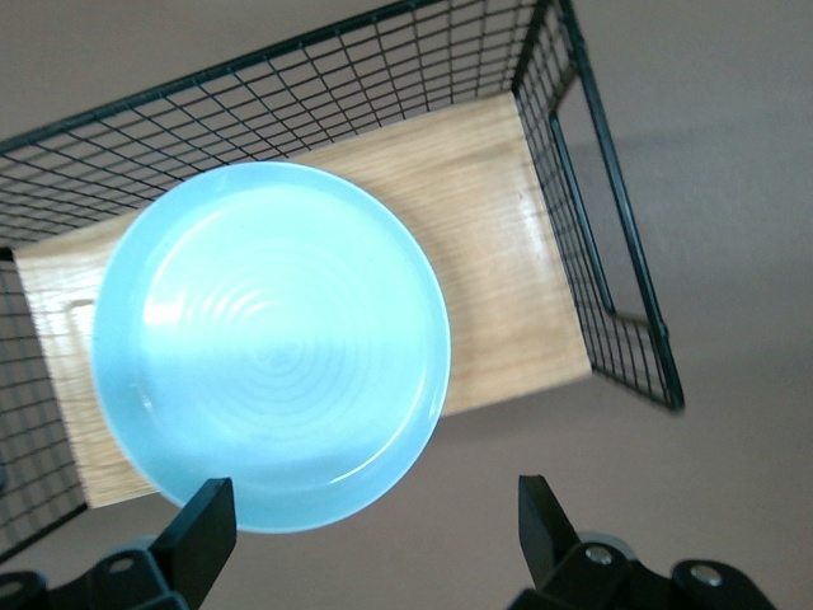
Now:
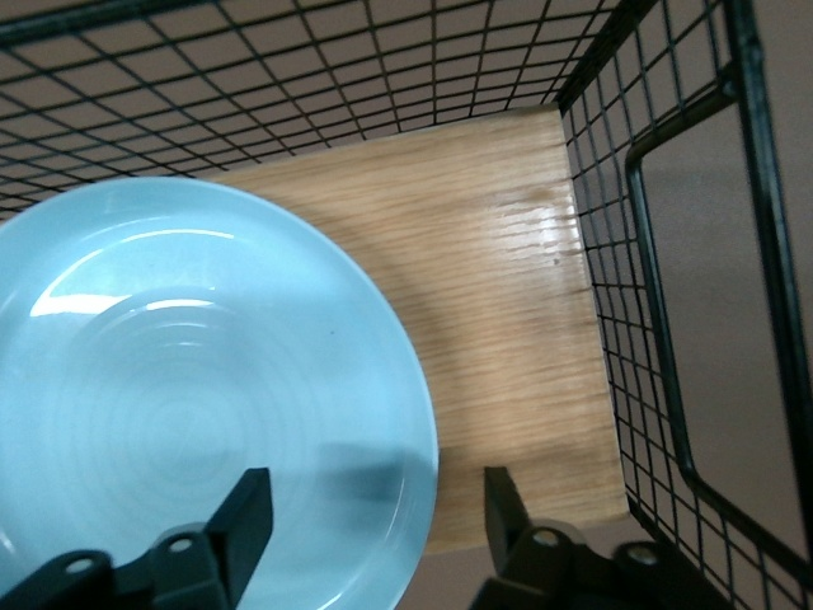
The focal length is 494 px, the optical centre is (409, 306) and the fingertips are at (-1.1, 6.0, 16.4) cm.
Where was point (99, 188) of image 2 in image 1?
[215, 174]
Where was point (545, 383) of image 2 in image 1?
[521, 281]
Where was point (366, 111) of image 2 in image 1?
[381, 105]
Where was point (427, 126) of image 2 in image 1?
[422, 113]
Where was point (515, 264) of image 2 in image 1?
[492, 200]
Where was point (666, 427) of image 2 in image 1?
[598, 291]
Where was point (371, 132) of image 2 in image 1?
[385, 121]
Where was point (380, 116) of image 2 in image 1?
[390, 108]
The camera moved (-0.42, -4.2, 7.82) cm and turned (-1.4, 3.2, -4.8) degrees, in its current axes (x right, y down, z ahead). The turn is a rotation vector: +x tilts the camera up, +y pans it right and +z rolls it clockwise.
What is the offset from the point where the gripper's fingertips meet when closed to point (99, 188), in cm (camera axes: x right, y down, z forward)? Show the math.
Match in image 1: (215, 174)
Lens distortion: small
Corrected for the turn = (215, 174) rotated by (1.4, -3.2, 4.8) degrees = (194, 140)
Shift in x = 194 - 99 = 95 px
Pixels from centre = 194 - 409 = -215 px
Depth = (focal length * move right - pixels from centre * move ahead) / shift = (494 * (-0.42) - (-215) * 7.82) / 95 = (-207.48 - (-1681.3)) / 95 = 1473.82 / 95 = 15.5 cm
Right of the camera ~ -9.9 cm
Down from the camera ~ -3.8 cm
From the fingertips = (right, down, depth) - fingertips = (-9.9, -3.8, 15.5) - (-1.1, 6.0, 16.4) = (-8.8, -9.8, -0.9) cm
Is that point where the fingertips would close? no
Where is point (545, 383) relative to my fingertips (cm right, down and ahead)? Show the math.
Match in image 1: (521, 281)
Lens distortion: small
Corrected for the turn = (521, 281) rotated by (1.4, -3.2, 4.8) degrees = (495, 277)
Shift in y = 277 - 383 = -106 px
Pixels from centre = 277 - 306 = -29 px
Depth = (focal length * move down - pixels from centre * move ahead) / shift = (494 * (-4.2) - (-29) * 7.82) / (-106) = (-2074.8 - (-226.78)) / (-106) = -1848.02 / (-106) = 17.4 cm
Right of the camera = (x - centre x) * depth / focal length = (545 - 409) * 17.4 / 494 = 4.8 cm
Down from the camera = (y - centre y) * depth / focal length = (383 - 306) * 17.4 / 494 = 2.7 cm
From the fingertips = (right, down, depth) - fingertips = (4.8, 2.7, 17.4) - (-1.1, 6.0, 16.4) = (5.9, -3.3, 1.0) cm
Is that point where the fingertips would close? no
